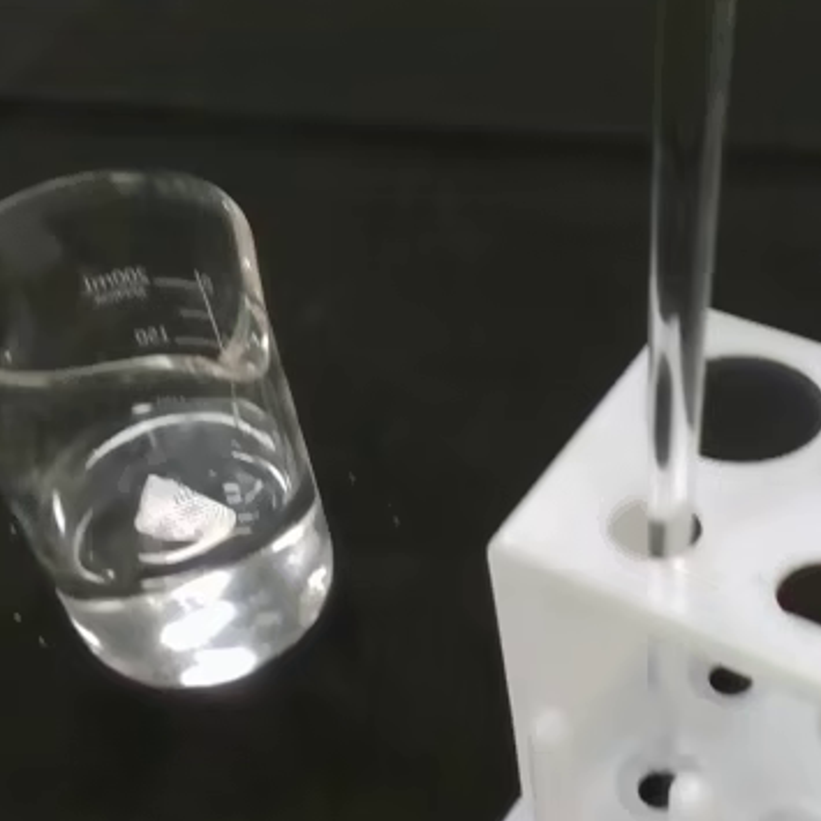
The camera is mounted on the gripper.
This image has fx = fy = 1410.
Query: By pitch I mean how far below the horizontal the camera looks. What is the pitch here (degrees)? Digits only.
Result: 43
